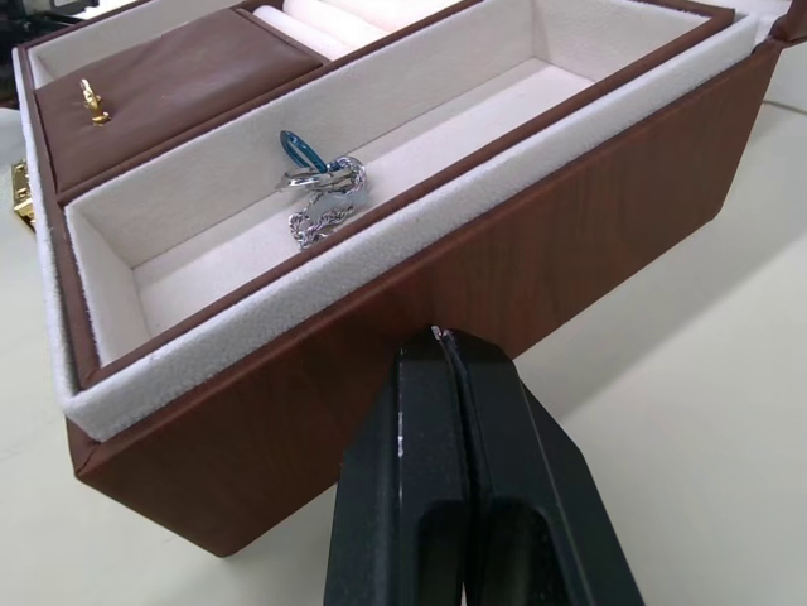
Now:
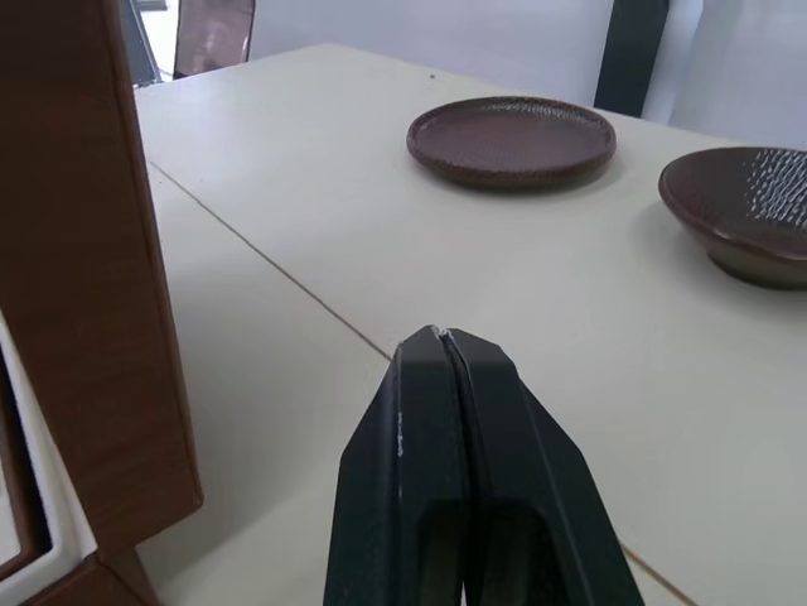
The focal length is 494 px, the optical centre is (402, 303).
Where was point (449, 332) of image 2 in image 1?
on the gripper
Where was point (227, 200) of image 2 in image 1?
out of view
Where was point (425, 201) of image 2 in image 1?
out of view
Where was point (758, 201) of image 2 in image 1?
out of view
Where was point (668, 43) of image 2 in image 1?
out of view
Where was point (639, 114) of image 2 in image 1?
out of view
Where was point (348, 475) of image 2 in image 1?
on the gripper
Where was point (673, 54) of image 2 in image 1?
out of view
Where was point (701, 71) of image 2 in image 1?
out of view
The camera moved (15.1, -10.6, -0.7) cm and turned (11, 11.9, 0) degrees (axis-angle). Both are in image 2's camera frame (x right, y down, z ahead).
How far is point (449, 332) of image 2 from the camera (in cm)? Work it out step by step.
Match in image 1: it moves with the camera, so can't triangulate
Depth ≈ 8.9 cm
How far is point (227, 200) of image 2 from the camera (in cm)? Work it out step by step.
Match in image 1: out of view, so can't triangulate
Depth ≈ 40.8 cm
